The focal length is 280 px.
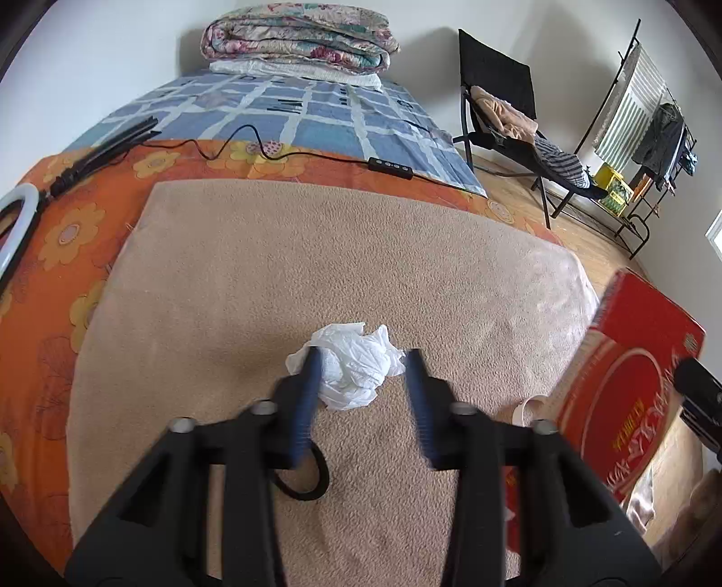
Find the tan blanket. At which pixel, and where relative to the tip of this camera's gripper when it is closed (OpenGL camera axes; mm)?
(316,253), offset (-38, 61, -101)

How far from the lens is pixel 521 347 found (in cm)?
23.5

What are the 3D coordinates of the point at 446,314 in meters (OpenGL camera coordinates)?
(0.073, -0.026, -0.232)

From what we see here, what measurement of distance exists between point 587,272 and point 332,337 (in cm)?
155.9

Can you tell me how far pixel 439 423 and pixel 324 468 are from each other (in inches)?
3.76

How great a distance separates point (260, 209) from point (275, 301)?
10.3 cm

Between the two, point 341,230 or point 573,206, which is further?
point 573,206

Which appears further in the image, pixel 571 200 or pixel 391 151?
pixel 571 200

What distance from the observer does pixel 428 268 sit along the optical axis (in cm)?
26.0

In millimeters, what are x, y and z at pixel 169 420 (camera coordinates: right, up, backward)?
(-115, -81, -122)

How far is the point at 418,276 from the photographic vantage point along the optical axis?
249mm

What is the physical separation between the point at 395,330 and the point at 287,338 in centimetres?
8.0

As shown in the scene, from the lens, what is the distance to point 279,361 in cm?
16.9

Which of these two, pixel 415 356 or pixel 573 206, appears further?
pixel 573 206

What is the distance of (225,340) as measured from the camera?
0.544ft

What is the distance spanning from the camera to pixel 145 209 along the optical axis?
0.21 m

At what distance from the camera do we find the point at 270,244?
0.736 ft

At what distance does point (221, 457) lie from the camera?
64 mm
